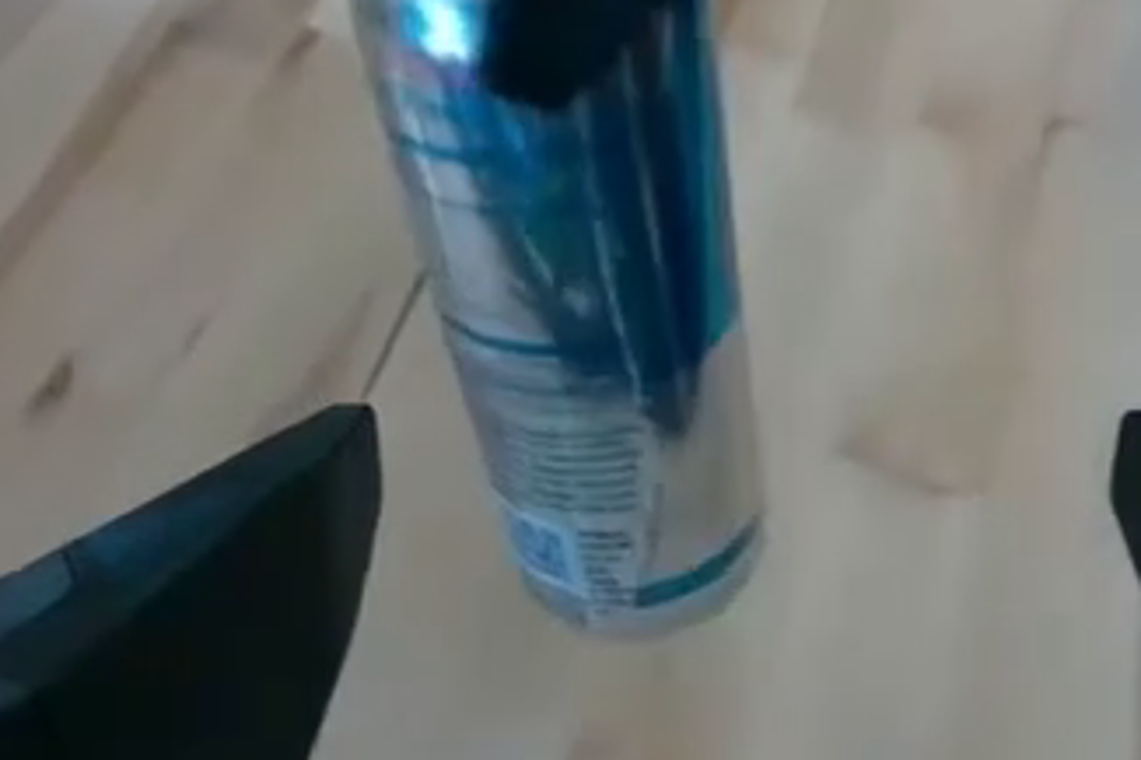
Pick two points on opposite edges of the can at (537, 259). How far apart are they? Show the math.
Actual size ≈ 4.4 cm
Opposite edges: (432, 286), (728, 212)
Size in pixels = √((728 − 432)² + (286 − 212)²) = 305 px
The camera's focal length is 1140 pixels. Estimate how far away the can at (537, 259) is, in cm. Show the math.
Distance from the camera = focal length × actual size ÷ size in pixels = 1140 × 4.4 ÷ 305 = 16.4 cm
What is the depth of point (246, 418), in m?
0.321
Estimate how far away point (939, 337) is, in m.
0.350
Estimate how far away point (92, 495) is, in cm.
30.6
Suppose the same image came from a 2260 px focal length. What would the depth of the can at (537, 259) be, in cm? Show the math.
Distance from the camera = focal length × actual size ÷ size in pixels = 2260 × 4.4 ÷ 305 = 32.6 cm
